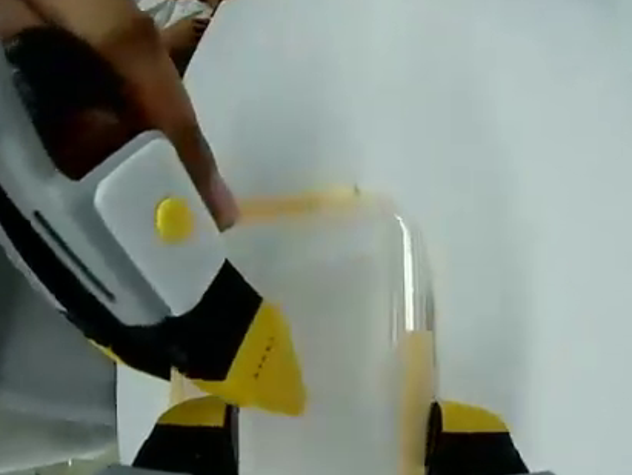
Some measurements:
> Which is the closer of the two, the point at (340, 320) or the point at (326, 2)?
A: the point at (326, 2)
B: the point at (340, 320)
B
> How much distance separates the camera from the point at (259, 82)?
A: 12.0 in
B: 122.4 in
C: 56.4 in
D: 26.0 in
A
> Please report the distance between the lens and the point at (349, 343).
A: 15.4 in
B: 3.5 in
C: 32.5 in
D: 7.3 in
D
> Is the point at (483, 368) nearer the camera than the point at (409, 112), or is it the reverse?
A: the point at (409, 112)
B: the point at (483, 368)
B
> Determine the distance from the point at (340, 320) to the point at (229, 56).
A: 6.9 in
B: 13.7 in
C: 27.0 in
B
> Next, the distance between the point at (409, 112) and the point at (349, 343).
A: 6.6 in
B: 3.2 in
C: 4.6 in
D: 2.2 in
A
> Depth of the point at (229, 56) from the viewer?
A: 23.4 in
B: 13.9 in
B
